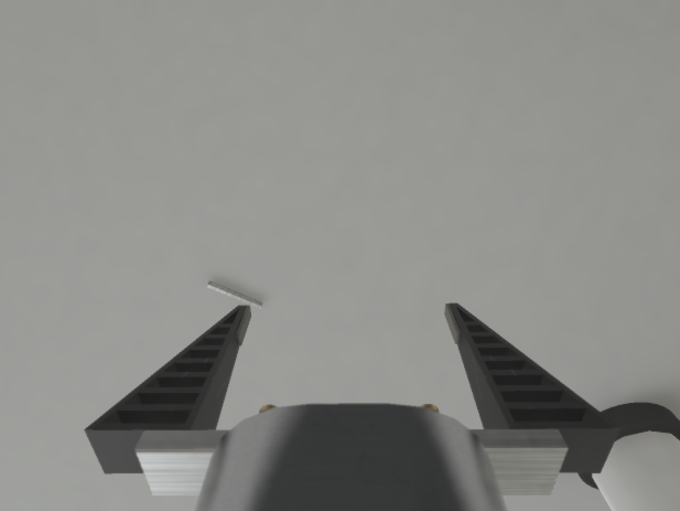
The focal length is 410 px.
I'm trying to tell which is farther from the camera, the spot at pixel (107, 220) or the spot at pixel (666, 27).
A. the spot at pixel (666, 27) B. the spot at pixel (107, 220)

B. the spot at pixel (107, 220)

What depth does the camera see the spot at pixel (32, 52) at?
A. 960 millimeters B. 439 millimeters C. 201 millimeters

C. 201 millimeters

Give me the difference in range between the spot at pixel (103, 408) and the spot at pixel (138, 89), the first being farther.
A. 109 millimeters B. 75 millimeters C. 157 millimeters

A. 109 millimeters

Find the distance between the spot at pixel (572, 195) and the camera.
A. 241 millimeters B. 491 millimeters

A. 241 millimeters

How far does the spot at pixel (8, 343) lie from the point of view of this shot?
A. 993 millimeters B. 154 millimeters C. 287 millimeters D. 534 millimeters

C. 287 millimeters

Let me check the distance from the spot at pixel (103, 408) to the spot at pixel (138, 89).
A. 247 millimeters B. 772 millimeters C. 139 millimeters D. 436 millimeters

A. 247 millimeters

